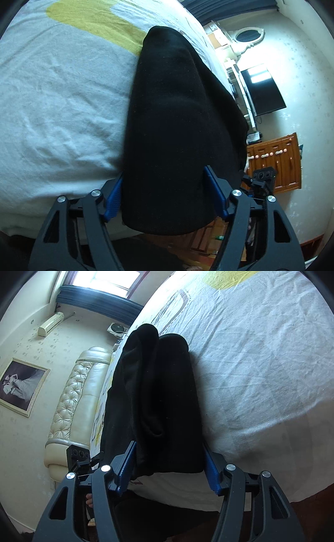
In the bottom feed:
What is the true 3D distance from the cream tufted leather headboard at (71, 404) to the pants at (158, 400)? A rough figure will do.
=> Between the cream tufted leather headboard at (71, 404) and the pants at (158, 400), the distance is 1.57 m.
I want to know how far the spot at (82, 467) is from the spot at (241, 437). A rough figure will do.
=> From the spot at (82, 467) to the spot at (241, 437) it is 0.30 m.
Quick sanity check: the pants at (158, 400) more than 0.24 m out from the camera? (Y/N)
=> N
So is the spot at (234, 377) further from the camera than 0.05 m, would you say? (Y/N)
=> Y
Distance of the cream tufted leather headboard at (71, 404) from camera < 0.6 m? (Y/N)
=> N
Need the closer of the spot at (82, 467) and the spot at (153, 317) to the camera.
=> In the depth comparison of the spot at (82, 467) and the spot at (153, 317), the closer one is the spot at (82, 467).
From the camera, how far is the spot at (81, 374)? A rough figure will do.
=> The camera is separated from the spot at (81, 374) by 1.40 m.
